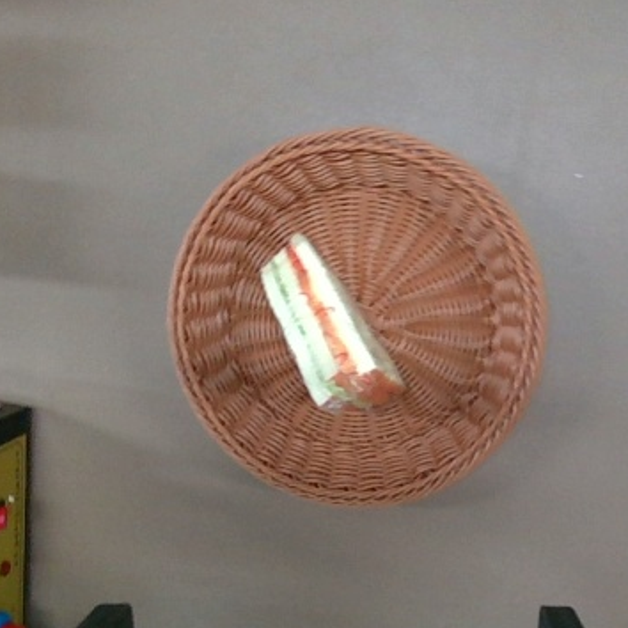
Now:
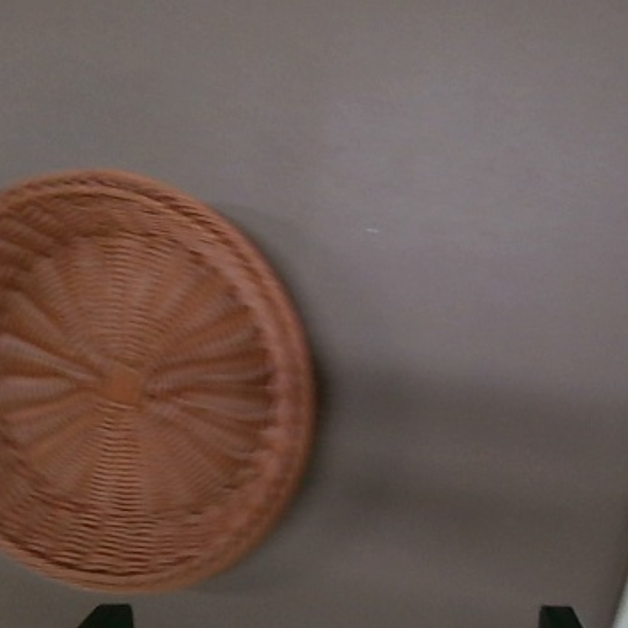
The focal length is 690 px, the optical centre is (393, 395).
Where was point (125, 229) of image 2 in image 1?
[361, 182]
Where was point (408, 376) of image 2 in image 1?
[608, 305]
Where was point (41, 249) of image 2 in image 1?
[284, 204]
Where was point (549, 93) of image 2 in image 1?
out of view
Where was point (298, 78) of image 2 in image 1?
[515, 41]
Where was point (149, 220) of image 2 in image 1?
[390, 173]
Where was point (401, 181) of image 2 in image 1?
[606, 131]
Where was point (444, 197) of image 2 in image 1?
out of view
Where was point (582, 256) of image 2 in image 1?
out of view
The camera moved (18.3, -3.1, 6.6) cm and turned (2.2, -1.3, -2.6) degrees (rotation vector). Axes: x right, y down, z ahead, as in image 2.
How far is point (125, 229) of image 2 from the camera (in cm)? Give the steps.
Match in image 1: (361, 182)
Lens distortion: small
Without the rotation = (361, 182) rotated by (-2.2, 1.3, 2.6) degrees = (386, 210)
Shift in x = 386 - 125 = 261 px
Pixels from centre = 386 - 393 = -7 px
Depth = (focal length * move right - pixels from centre * move ahead) / shift = (690 * 18.3 - (-7) * 6.6) / 261 = (12627 - (-46.2)) / 261 = 12673.2 / 261 = 48.6 cm
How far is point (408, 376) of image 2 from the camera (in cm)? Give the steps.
Match in image 1: (608, 305)
Lens distortion: small
Without the rotation = (608, 305) rotated by (-2.2, 1.3, 2.6) degrees = (628, 341)
Shift in x = 628 - 408 = 220 px
Pixels from centre = 628 - 393 = 235 px
Depth = (focal length * move right - pixels from centre * move ahead) / shift = (690 * 18.3 - 235 * 6.6) / 220 = (12627 - 1551) / 220 = 11076 / 220 = 50.3 cm
